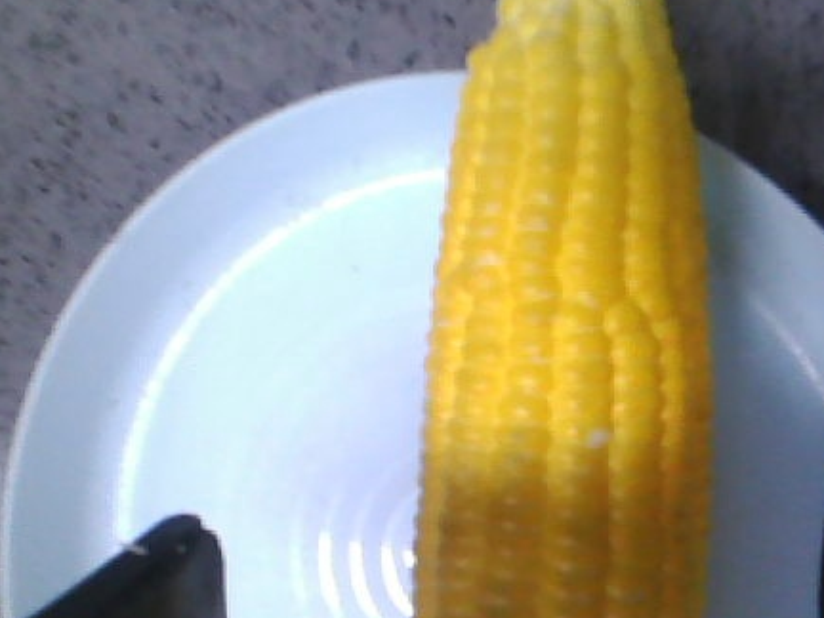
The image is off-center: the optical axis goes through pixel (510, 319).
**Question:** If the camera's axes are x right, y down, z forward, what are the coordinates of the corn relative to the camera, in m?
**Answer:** (0.007, 0.029, 0.125)

